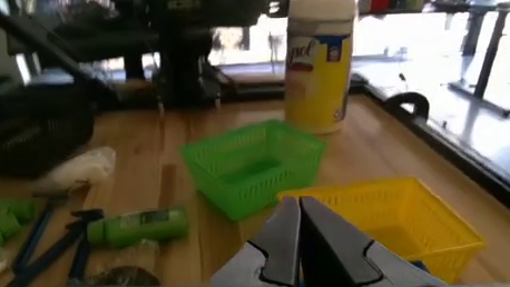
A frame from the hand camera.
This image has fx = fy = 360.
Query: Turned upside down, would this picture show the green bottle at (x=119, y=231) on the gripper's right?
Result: Yes
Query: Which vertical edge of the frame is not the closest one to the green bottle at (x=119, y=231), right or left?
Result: Right
